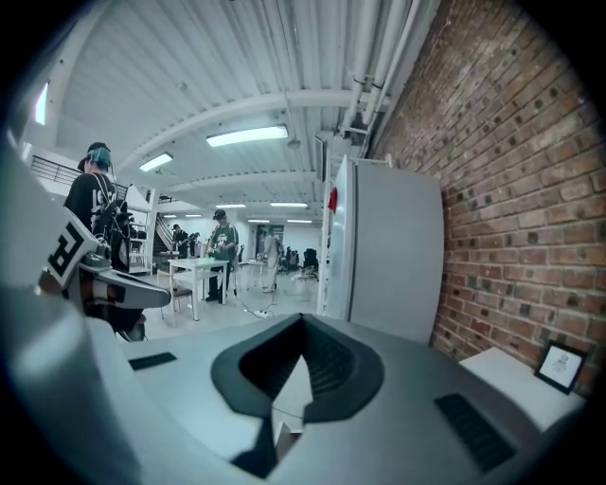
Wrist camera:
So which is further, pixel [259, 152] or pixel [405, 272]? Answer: Pixel [259, 152].
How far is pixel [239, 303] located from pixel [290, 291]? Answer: 4.5 feet.
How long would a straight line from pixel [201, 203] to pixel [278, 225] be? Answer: 8.7 feet.
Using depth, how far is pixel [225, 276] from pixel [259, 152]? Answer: 7.9 feet.
